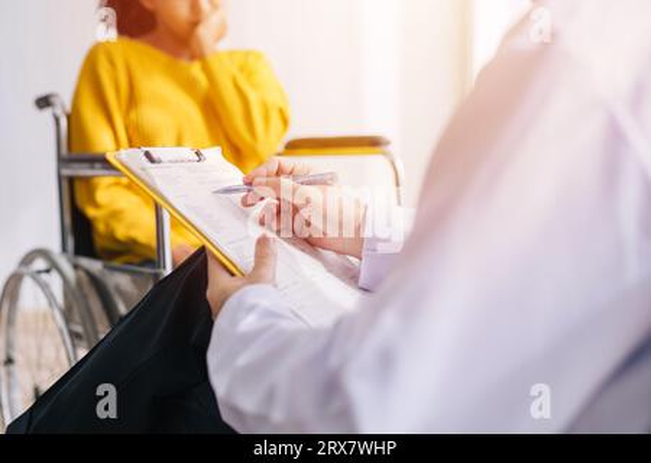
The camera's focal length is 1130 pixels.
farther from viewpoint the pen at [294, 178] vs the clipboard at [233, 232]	The pen
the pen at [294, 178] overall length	146 millimeters
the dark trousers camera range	1125 millimeters
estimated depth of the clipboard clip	1199 millimeters
